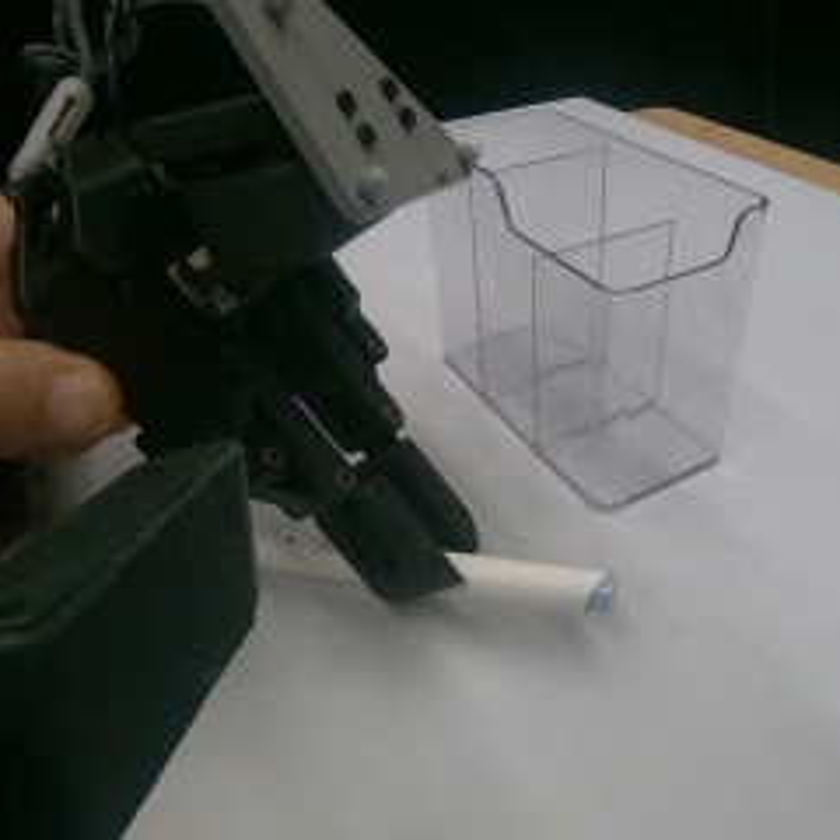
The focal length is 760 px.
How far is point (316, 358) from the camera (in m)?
0.21
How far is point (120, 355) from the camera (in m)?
0.17
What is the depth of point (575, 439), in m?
0.26
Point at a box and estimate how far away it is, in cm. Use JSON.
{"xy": [593, 239], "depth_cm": 30.4}
